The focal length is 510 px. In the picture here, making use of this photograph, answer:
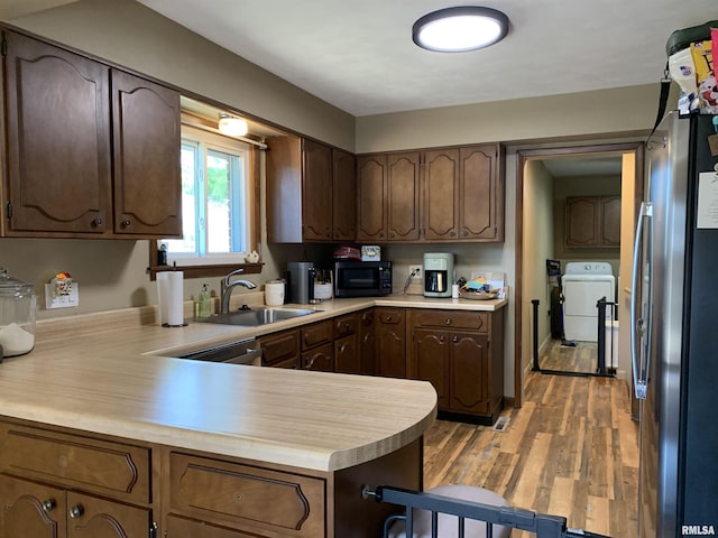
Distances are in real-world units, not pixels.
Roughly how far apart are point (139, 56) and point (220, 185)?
122 cm

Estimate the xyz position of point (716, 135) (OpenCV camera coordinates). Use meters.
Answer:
(1.09, -0.41, 1.55)

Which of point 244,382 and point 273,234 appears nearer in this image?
point 244,382

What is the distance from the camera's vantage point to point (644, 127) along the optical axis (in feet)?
11.6

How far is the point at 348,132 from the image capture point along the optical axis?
433cm

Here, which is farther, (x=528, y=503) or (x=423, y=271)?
(x=423, y=271)

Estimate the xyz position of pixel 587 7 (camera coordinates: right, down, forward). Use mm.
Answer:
(1065, -1222, 2373)

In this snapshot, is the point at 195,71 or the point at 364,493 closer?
the point at 364,493

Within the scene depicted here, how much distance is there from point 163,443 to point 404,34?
2.33 m

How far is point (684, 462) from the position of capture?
5.31 feet

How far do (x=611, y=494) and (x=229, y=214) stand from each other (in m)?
2.87

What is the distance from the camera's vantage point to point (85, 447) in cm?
126

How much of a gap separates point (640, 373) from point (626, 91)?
96.1 inches

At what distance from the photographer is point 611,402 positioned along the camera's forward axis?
4281mm

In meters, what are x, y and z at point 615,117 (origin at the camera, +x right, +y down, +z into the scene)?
(1.82, -1.08, 3.62)

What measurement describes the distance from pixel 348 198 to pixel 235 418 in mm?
3289

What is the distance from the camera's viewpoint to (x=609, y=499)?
2.62 m

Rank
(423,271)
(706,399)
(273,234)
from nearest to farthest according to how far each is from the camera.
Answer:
(706,399) → (273,234) → (423,271)

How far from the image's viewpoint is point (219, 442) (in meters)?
1.07

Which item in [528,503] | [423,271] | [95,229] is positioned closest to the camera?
[95,229]

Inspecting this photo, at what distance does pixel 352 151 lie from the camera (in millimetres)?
4414

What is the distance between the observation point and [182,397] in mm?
1346

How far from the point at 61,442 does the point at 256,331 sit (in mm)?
1292
